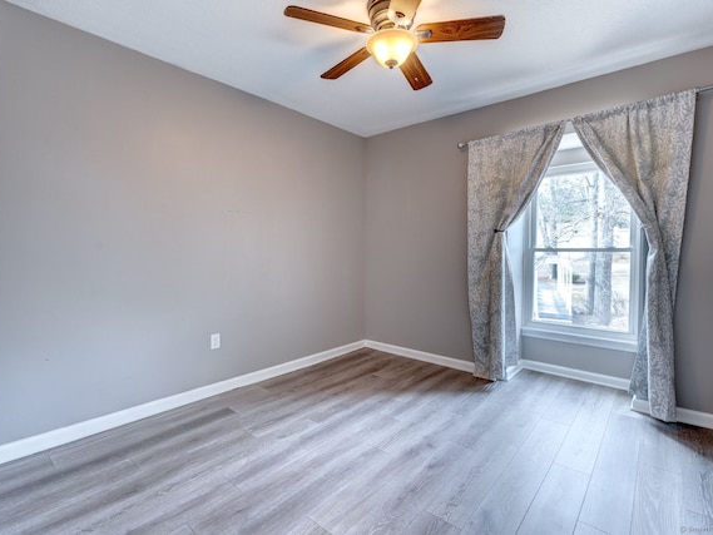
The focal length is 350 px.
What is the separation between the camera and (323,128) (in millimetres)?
3656

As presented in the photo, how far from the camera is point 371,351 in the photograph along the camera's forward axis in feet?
13.2

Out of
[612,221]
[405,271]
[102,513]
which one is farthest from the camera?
[405,271]

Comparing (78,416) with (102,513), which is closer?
(102,513)

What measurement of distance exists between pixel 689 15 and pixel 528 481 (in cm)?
275

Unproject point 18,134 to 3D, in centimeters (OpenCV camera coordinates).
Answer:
(-187, -73, 196)

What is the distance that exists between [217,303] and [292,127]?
5.87ft

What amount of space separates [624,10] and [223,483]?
3359 mm

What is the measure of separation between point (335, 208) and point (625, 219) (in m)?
2.67

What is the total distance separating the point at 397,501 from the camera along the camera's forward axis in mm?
1633

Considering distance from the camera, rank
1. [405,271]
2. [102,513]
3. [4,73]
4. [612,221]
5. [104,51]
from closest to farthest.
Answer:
[102,513]
[4,73]
[104,51]
[612,221]
[405,271]

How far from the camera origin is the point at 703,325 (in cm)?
226

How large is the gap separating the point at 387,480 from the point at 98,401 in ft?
6.18

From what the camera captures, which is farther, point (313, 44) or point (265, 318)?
point (265, 318)

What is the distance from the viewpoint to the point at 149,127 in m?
2.45

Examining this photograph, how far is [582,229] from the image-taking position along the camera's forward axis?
312cm

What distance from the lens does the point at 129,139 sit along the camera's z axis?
7.75ft

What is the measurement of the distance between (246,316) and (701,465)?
3.12 metres

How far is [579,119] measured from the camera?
2640 millimetres

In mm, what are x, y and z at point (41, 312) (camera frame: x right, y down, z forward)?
(-1825, 262, 2056)

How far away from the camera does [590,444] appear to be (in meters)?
2.09

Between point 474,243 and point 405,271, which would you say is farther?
point 405,271

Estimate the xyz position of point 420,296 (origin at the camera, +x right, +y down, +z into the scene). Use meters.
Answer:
(0.69, 0.31, 3.72)
